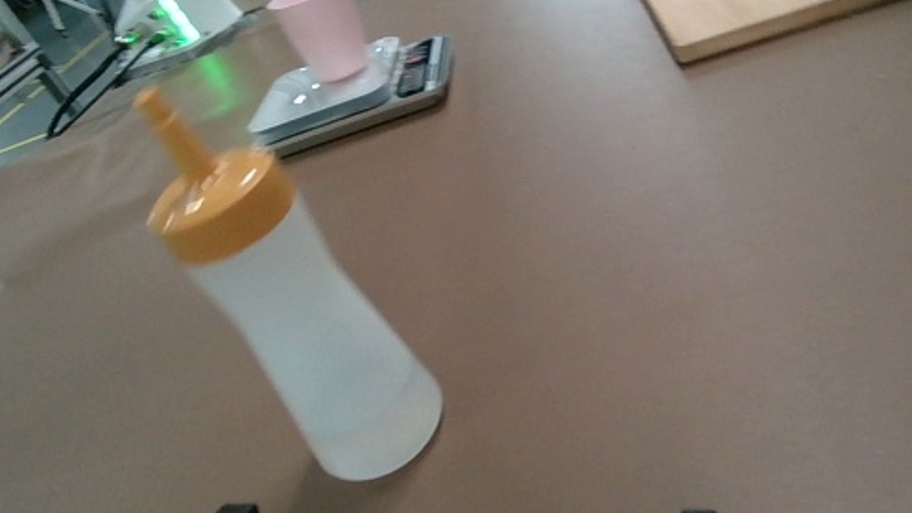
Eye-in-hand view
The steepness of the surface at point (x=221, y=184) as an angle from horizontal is 16 degrees.
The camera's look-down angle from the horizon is 33 degrees.
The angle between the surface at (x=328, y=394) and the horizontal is 86 degrees.
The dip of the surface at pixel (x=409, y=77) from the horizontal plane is 1 degree.
